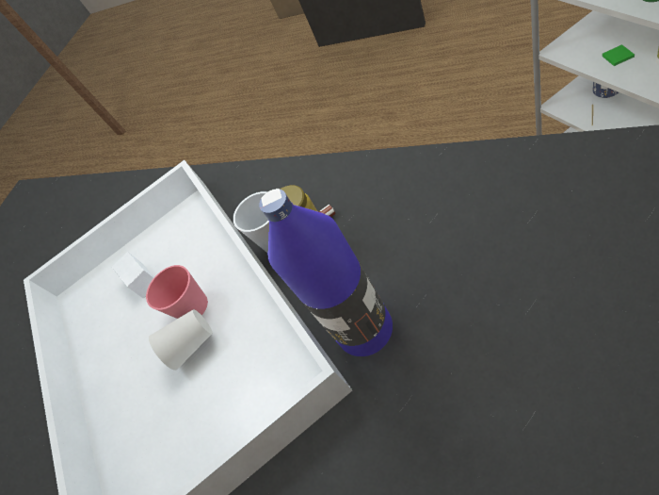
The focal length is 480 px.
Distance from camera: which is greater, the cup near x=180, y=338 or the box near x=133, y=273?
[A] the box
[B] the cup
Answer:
[A] the box
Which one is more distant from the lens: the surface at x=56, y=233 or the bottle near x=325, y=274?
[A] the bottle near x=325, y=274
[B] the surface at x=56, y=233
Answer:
[B] the surface at x=56, y=233
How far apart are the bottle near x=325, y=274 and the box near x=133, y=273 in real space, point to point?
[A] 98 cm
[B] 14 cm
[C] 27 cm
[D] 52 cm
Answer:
[D] 52 cm
